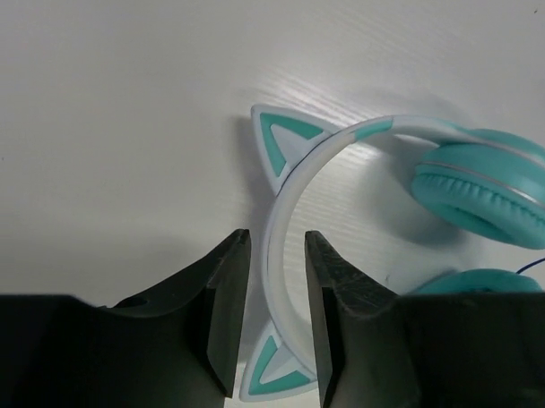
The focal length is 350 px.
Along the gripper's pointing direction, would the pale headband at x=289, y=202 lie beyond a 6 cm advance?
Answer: Nope.
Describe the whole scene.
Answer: A pair of white and teal headphones with cat-ear shapes on the band lies on a plain pale surface. Two black gripper fingers reach in from the bottom of the view, and part of a thin dark blue cable shows at the right edge.
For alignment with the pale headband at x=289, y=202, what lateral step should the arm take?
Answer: 0.6 cm to the right.
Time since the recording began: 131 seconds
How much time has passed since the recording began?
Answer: 131 seconds
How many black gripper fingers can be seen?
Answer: Two
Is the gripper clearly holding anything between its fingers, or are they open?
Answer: The gripper's fingers are open, with the curved band seen between them but not clearly gripped.
